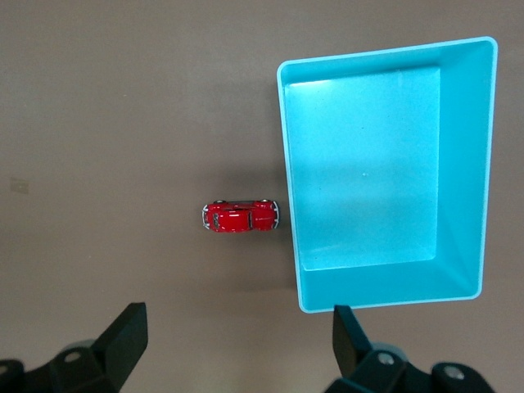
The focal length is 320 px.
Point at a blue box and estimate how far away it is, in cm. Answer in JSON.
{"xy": [386, 128], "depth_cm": 46.0}
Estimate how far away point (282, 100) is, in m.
0.360
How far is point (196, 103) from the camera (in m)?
0.457
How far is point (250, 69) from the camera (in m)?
0.445
